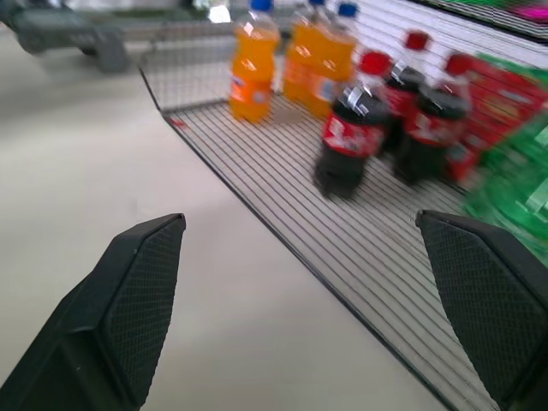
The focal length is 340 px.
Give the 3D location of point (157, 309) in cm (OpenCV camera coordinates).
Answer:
(-2.6, 2.5, 7.8)

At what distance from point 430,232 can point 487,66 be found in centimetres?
55.3

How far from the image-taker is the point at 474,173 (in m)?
0.458

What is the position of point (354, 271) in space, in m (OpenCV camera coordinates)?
(0.075, 0.062, 0.305)

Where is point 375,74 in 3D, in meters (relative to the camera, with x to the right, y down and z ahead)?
(0.096, -0.118, 0.309)

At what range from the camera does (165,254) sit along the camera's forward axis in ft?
0.279

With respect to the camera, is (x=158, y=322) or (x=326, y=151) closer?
(x=158, y=322)

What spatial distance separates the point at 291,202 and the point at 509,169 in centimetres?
22.0

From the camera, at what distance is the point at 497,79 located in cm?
49.7

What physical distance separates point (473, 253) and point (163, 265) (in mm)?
73

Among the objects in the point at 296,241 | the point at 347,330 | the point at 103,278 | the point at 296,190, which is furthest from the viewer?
the point at 296,190

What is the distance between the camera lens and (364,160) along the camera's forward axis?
35.0 cm

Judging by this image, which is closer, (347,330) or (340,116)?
(347,330)

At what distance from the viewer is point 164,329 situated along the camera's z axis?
0.082 metres

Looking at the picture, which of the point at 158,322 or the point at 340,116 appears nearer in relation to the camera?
the point at 158,322

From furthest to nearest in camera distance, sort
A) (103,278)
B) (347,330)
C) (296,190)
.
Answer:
(296,190) → (347,330) → (103,278)

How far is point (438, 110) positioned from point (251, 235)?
23.8 cm

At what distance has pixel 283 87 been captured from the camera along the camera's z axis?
0.550 m

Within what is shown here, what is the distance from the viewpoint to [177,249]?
3.70 inches

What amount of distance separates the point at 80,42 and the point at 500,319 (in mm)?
576

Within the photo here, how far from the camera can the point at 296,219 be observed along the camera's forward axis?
348 mm

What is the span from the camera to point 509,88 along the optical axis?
48.3 centimetres

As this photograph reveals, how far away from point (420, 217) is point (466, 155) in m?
0.397
